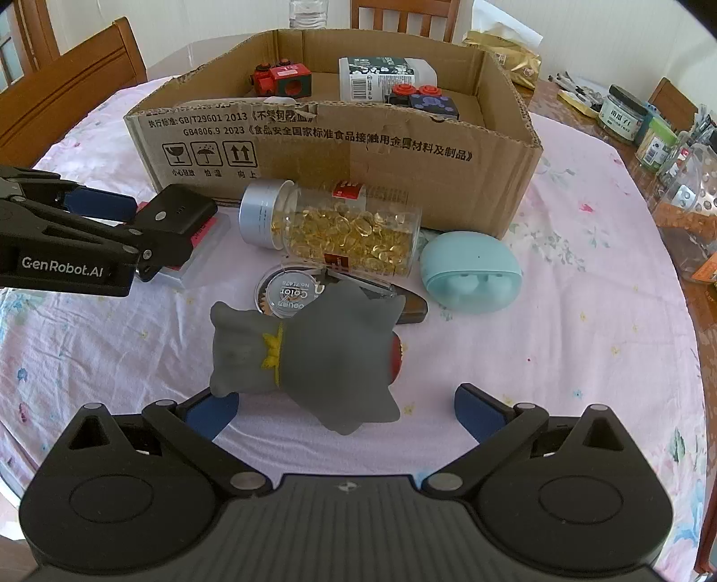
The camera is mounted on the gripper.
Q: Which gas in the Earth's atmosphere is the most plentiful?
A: Nitrogen
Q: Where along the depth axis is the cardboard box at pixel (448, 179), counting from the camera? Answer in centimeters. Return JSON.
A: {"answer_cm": 16.1}
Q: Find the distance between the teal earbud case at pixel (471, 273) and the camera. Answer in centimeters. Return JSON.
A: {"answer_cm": 16.3}
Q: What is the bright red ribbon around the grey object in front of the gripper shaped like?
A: The band around the grey object is yellow, not red, and it looks like a small tied bow.
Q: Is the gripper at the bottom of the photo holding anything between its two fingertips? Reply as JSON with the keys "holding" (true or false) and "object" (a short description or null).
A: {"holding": false, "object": null}
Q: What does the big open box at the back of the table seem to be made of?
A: It seems to be made of brown corrugated cardboard.
